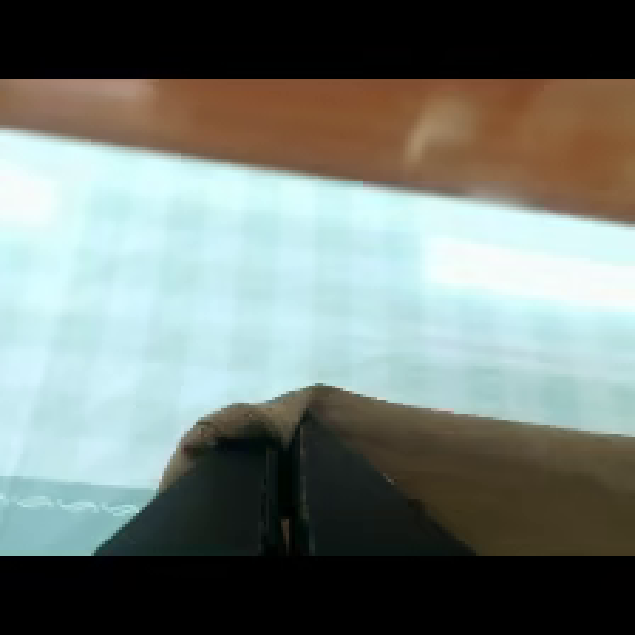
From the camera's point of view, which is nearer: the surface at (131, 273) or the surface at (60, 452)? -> surface at (60, 452)
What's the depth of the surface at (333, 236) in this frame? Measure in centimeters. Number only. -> 71.1
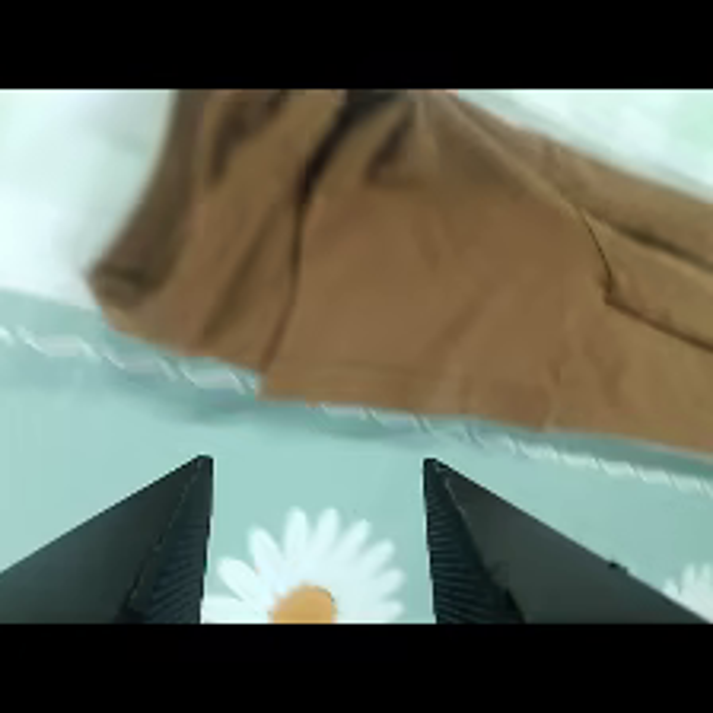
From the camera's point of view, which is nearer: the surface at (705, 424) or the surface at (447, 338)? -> surface at (447, 338)
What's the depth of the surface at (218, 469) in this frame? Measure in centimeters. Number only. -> 35.8
